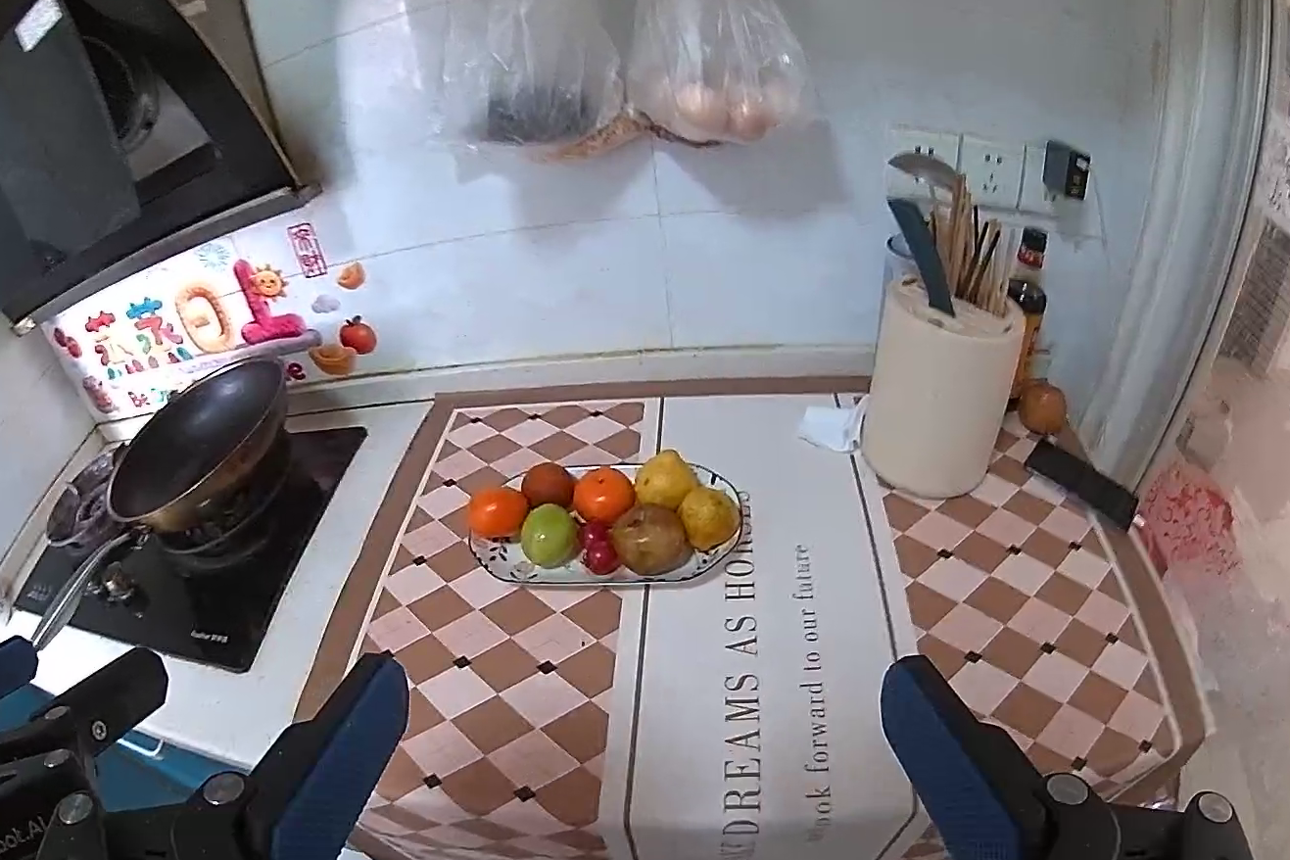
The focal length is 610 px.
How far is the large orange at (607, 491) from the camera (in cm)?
61.0
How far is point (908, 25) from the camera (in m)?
0.446
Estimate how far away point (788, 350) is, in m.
0.756
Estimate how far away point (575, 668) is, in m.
0.513
